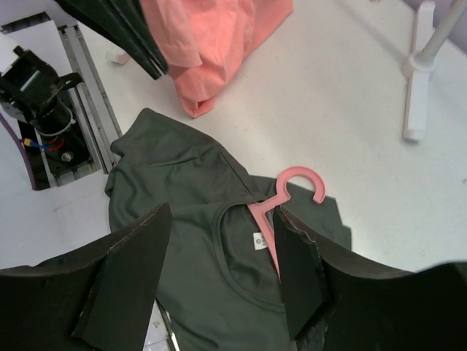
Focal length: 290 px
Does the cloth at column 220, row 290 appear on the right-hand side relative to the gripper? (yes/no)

no

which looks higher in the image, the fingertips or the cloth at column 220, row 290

the fingertips

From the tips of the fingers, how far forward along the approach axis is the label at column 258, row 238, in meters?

0.123m

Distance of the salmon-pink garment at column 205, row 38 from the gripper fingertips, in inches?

15.2in

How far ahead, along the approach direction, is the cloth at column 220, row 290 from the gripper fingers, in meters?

0.046m

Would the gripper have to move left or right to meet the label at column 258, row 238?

right

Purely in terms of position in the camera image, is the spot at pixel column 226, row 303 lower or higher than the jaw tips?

lower

